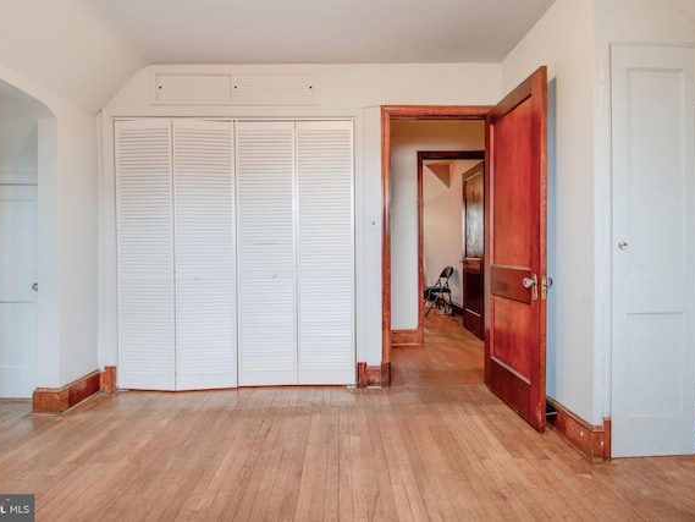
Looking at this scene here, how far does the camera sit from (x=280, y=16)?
2391 mm

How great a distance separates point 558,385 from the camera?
2.36 meters

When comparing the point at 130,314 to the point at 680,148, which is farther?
the point at 130,314

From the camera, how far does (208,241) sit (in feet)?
9.86

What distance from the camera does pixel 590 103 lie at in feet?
6.68

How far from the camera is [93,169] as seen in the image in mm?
2969

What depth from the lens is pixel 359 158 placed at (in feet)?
10.0

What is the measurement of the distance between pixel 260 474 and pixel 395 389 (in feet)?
4.64

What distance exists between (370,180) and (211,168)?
125 centimetres

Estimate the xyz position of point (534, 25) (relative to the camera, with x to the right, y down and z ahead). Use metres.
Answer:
(1.21, -1.53, 2.54)

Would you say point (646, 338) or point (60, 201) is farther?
point (60, 201)

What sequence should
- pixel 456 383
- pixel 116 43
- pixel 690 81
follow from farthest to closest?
pixel 456 383
pixel 116 43
pixel 690 81

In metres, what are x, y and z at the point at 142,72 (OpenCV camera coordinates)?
(-1.59, -1.46, 2.98)

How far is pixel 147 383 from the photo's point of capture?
3.00m

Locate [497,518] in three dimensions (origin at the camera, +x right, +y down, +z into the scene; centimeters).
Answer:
(61, 104, 158)

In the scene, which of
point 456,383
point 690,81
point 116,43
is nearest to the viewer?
point 690,81

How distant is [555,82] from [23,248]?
12.6ft

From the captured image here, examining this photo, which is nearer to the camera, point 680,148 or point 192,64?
point 680,148

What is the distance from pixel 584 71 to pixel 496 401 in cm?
215

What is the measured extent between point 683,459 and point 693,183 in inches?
56.1

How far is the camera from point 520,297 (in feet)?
8.02

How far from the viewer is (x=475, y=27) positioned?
2.56 metres

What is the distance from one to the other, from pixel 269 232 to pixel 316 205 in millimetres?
431
